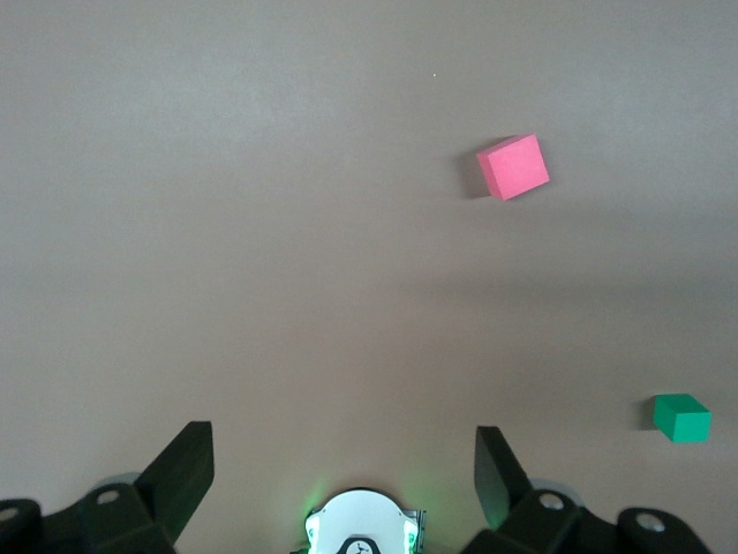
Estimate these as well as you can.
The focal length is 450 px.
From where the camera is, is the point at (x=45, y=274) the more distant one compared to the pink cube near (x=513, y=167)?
Yes.
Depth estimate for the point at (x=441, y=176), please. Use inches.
23.2 inches.
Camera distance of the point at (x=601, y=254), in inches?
24.3 inches.
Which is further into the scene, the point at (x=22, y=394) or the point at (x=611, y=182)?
The point at (x=22, y=394).
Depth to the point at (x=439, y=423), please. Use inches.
27.5 inches.
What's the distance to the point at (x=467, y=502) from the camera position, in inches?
29.2 inches.
